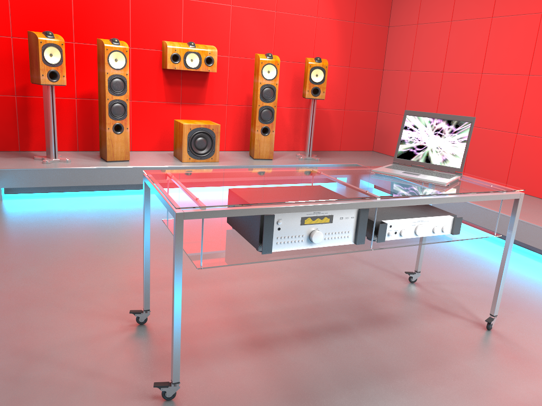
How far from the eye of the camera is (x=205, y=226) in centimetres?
192

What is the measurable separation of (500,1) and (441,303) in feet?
10.4

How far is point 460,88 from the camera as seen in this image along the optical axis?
15.4ft

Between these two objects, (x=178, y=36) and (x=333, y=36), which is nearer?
(x=178, y=36)

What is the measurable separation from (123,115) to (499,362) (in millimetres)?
3427

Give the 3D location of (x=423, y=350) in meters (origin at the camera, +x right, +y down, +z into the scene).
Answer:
(0.66, 0.64, 2.02)

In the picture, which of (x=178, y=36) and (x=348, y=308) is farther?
(x=178, y=36)

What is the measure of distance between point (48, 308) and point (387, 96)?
467 cm

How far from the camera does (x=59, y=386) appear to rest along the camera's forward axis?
163 centimetres

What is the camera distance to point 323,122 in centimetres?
560

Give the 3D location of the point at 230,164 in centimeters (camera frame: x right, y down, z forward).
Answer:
(-39, -37, 447)

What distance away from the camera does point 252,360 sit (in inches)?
73.2

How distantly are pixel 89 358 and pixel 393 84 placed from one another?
15.8ft

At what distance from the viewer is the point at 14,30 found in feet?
13.3

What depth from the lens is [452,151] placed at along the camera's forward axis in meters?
2.21

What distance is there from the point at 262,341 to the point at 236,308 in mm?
303

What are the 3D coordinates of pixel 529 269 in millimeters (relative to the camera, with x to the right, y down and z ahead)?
(1674, 433, 3039)

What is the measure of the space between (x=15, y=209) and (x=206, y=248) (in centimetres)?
245

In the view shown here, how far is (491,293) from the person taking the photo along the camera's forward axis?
2.65m

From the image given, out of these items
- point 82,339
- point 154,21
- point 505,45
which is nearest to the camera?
point 82,339

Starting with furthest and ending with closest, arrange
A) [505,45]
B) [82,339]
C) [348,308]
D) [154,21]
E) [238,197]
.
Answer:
[154,21] → [505,45] → [348,308] → [82,339] → [238,197]

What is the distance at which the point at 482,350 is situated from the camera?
2.06 metres
